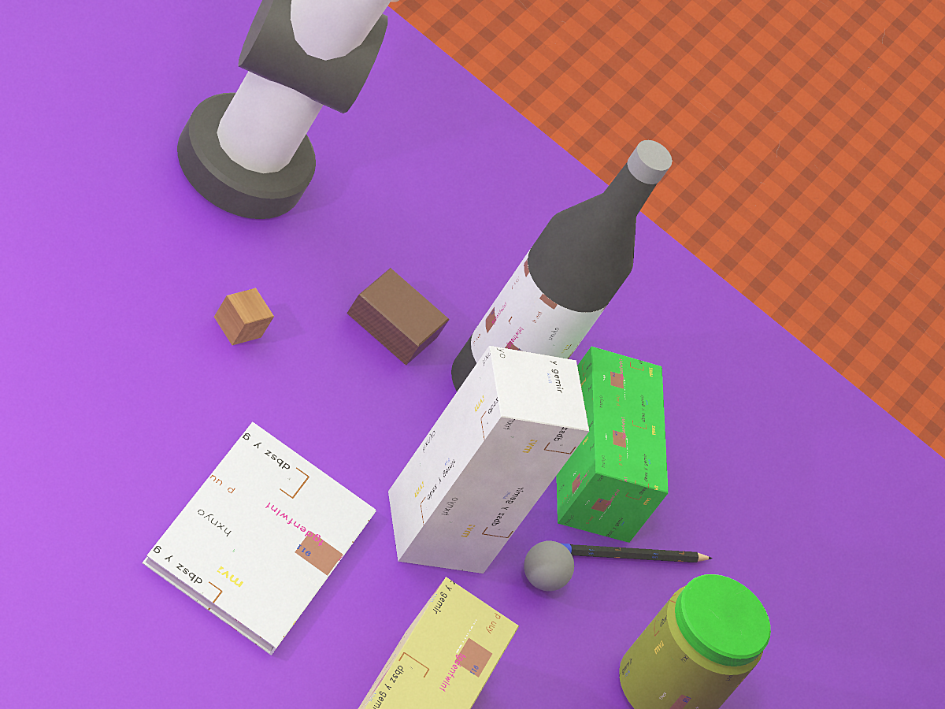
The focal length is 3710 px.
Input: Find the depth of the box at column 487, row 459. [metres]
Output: Roughly 2.80 m.
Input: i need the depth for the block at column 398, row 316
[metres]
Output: Roughly 3.02 m.
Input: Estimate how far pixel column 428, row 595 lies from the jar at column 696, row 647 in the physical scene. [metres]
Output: Roughly 0.22 m.
